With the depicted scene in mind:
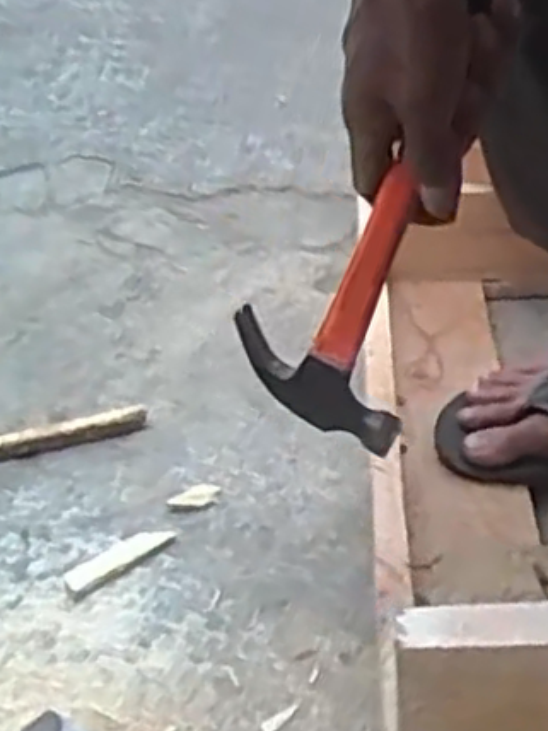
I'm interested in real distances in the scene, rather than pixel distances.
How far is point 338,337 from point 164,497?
35.4cm

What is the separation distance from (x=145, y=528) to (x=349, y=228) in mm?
456

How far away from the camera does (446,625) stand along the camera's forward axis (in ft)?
1.258

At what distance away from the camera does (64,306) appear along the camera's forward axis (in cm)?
106.3

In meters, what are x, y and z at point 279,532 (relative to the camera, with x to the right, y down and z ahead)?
(0.005, 0.121, 0.802)

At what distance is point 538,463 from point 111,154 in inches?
30.01

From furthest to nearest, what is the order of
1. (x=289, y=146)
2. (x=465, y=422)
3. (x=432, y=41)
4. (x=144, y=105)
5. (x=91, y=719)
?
(x=144, y=105) → (x=289, y=146) → (x=465, y=422) → (x=91, y=719) → (x=432, y=41)

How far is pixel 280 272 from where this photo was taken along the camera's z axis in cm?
108.9

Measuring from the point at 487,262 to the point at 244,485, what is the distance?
0.331 meters

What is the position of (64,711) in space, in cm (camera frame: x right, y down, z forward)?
(-12.7, 21.0, 69.0)

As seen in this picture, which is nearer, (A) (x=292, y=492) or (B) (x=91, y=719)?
(B) (x=91, y=719)

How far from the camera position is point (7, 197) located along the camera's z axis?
125.5cm

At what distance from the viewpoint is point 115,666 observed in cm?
71.8

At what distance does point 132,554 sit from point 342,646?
17.5cm

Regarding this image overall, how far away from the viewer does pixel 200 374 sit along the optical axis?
37.86 inches

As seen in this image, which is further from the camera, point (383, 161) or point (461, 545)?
point (461, 545)

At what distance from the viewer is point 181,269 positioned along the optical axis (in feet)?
3.630

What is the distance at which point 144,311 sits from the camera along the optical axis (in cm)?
104.2

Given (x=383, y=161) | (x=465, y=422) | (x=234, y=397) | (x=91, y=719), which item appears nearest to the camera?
(x=383, y=161)

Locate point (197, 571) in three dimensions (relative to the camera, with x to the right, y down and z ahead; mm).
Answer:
(-53, 144, 775)

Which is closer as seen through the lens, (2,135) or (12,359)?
(12,359)

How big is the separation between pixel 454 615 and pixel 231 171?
3.165ft

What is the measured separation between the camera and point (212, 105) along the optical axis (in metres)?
1.436
